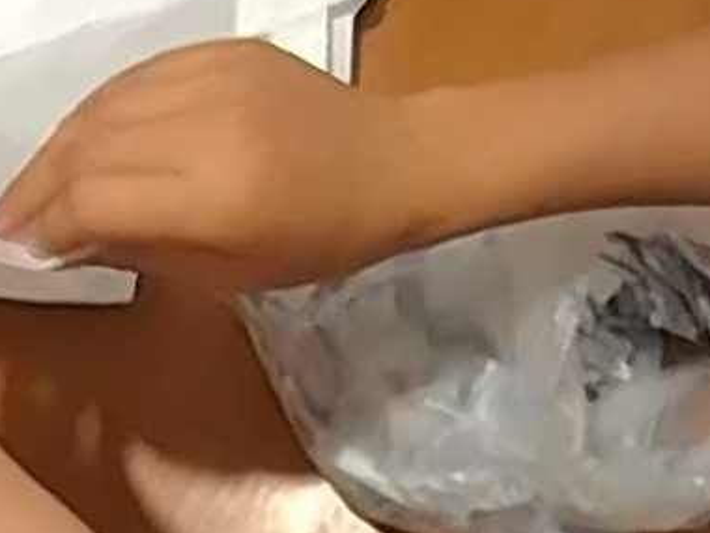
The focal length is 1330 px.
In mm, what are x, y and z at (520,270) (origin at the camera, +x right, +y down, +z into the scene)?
(65, 1, 520)

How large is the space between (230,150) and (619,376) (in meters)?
0.224

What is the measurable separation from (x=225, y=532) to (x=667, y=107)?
0.901 ft

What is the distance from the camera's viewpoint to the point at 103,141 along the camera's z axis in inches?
15.05

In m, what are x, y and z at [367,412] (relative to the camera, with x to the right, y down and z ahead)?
(0.005, 0.056, 0.518)

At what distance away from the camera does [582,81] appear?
1.309 ft

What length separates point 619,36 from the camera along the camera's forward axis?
690 millimetres

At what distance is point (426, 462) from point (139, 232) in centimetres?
18.1

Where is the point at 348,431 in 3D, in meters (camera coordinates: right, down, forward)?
(-0.002, 0.064, 0.526)

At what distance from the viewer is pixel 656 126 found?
1.310ft

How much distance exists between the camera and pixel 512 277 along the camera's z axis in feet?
1.705

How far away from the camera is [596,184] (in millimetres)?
410

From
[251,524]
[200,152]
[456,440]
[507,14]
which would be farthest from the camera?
[507,14]

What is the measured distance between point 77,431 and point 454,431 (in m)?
0.187

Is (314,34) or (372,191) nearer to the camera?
(372,191)

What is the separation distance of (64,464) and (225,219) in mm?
252

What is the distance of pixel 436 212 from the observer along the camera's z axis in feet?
1.341

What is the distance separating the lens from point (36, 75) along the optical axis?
21.68 inches

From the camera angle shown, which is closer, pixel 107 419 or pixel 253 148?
pixel 253 148

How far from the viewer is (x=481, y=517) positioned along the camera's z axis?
0.505 m

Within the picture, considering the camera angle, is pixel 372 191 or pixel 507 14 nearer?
pixel 372 191

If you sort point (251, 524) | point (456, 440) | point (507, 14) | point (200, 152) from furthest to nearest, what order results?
point (507, 14)
point (251, 524)
point (456, 440)
point (200, 152)
